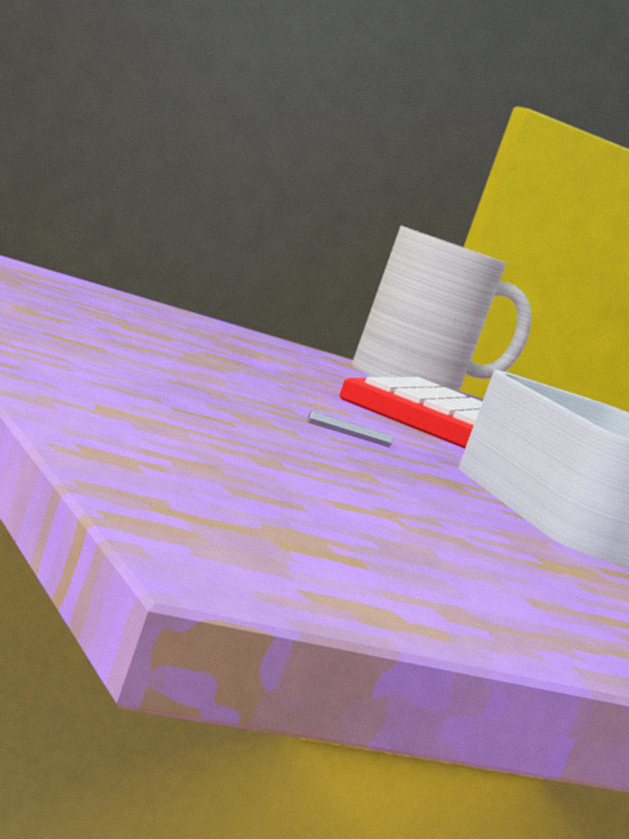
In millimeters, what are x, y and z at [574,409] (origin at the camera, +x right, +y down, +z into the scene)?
(139, -5, 828)

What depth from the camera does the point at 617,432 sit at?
83.2 centimetres

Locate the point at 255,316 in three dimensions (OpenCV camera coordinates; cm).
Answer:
(-17.0, -29.5, 446.1)

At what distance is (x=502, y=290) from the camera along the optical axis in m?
1.118

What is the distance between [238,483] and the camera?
58.0cm

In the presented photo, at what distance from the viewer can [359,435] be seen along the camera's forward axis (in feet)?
2.590

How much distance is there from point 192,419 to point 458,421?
24.9cm

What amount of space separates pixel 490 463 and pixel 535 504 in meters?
0.058

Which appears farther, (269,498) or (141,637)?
(269,498)

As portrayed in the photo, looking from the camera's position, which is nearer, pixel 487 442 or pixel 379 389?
pixel 487 442

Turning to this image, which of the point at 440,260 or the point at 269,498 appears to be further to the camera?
the point at 440,260

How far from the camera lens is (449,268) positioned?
1.072 m

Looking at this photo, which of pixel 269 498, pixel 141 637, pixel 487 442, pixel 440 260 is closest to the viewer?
pixel 141 637

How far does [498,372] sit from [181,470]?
0.276 m

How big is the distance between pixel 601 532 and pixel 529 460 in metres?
0.063

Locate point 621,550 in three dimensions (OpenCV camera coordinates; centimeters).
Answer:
(13.6, 5.8, 69.0)

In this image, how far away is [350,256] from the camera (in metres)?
4.430

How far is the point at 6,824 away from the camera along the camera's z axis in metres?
2.258

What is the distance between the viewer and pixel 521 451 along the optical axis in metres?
0.746

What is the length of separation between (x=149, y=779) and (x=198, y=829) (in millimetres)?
161

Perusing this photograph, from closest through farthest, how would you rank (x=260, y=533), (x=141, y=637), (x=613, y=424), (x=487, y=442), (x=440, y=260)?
(x=141, y=637) → (x=260, y=533) → (x=487, y=442) → (x=613, y=424) → (x=440, y=260)

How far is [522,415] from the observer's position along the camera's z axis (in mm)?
756

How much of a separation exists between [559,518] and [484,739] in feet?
0.842
